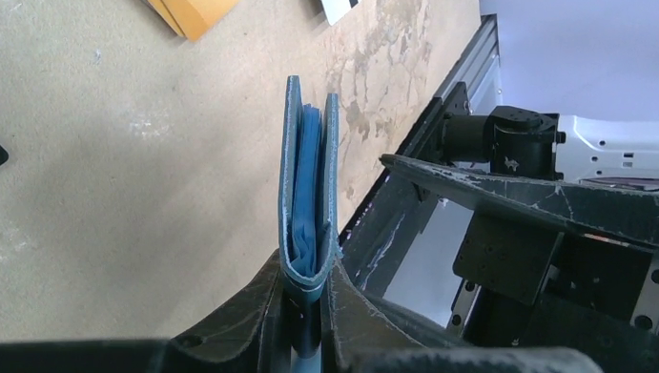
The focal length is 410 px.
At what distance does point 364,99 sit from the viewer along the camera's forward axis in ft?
1.339

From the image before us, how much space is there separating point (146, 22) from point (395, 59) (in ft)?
0.953

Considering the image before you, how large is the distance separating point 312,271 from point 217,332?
3.7 cm

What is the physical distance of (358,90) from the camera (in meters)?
0.395

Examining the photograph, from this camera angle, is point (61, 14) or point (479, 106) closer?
point (61, 14)

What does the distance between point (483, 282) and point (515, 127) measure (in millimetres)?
317

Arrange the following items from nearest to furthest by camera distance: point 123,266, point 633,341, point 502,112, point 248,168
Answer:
point 633,341
point 123,266
point 248,168
point 502,112

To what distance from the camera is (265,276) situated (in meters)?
0.111

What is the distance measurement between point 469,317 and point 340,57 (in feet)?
0.811

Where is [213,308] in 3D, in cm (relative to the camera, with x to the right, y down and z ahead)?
(-8.0, 8.4, 28.0)

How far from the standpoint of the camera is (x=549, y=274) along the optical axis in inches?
7.39

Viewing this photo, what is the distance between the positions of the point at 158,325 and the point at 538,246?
0.707 feet

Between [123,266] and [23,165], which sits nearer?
[23,165]

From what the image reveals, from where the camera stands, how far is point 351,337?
0.073 metres

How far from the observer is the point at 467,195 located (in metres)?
0.186

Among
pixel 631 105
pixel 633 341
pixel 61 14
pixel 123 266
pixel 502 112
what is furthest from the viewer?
pixel 631 105

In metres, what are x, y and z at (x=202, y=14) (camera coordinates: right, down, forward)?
(-0.072, -0.097, 0.230)

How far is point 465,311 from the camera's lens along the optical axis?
0.217 metres

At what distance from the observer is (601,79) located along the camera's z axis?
0.684m

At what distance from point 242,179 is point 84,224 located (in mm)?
107

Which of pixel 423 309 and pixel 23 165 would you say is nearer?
pixel 23 165

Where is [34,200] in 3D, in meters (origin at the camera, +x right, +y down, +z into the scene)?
(-0.135, 0.006, 0.185)

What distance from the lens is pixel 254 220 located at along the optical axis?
0.302 meters
